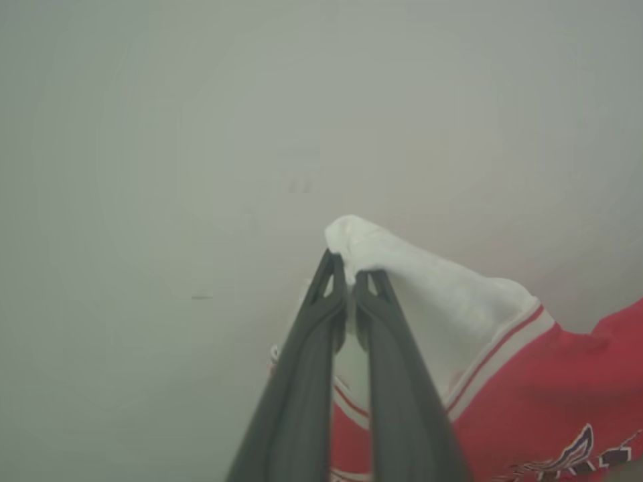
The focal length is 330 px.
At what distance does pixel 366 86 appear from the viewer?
11.33 inches

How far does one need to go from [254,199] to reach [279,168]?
38 mm

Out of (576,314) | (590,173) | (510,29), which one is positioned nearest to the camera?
(510,29)

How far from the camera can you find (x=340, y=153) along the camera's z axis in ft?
1.003

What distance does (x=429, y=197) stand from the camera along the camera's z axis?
0.323 metres

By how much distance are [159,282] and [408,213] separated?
0.851ft

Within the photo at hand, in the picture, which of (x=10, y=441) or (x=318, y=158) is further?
(x=10, y=441)

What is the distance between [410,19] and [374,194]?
0.520 ft

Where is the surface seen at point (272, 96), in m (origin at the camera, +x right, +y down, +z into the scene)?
(-0.042, -0.127, 0.289)

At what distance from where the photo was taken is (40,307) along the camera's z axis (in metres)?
0.350

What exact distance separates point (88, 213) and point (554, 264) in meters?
0.494

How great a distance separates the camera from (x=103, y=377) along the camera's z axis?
0.381 m

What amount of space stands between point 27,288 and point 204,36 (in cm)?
29.5

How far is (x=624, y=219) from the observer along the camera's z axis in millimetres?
343

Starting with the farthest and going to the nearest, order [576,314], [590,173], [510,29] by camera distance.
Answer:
[576,314]
[590,173]
[510,29]

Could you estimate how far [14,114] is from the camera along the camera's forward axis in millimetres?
287

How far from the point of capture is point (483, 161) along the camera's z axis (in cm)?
31.3

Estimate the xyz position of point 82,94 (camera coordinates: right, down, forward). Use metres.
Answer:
(-0.198, -0.122, 0.284)

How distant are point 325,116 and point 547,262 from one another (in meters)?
0.304

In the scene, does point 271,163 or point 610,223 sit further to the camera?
point 610,223

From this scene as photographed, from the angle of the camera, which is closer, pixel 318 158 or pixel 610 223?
pixel 318 158

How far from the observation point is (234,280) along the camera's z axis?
1.136 feet

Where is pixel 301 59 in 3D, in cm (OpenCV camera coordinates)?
(-1.8, -15.7, 28.0)
